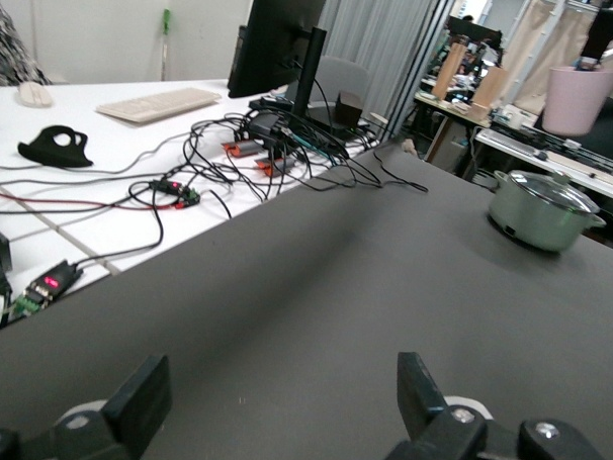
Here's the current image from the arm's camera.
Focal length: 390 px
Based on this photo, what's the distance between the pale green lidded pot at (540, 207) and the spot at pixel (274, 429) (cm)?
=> 89.8
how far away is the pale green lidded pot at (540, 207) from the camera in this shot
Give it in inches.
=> 39.2
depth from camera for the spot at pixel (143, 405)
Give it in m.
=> 0.127
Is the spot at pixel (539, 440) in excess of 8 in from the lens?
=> No
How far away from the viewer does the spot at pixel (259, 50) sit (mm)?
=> 888
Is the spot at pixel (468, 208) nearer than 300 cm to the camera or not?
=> Yes
